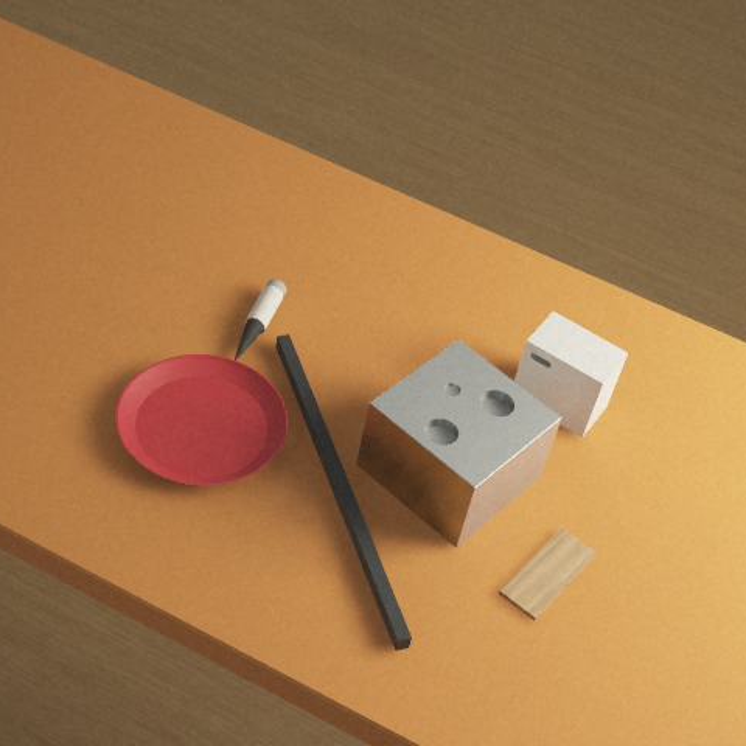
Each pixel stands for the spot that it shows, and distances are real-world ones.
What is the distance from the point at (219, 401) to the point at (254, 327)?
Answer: 3.0 inches.
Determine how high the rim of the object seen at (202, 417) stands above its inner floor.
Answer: 0.4 inches.
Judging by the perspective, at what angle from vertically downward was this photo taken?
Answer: 43 deg.
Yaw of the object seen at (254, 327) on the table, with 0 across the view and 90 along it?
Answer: 71 deg.
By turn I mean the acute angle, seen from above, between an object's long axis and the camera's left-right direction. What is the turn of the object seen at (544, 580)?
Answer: 50 deg.
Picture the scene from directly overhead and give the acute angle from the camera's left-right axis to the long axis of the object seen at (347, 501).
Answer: 71 deg.
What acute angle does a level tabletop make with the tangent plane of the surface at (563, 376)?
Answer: 90 deg.
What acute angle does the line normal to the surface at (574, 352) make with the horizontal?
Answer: 90 deg.
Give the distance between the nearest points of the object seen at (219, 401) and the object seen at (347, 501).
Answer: 0.6 inches.
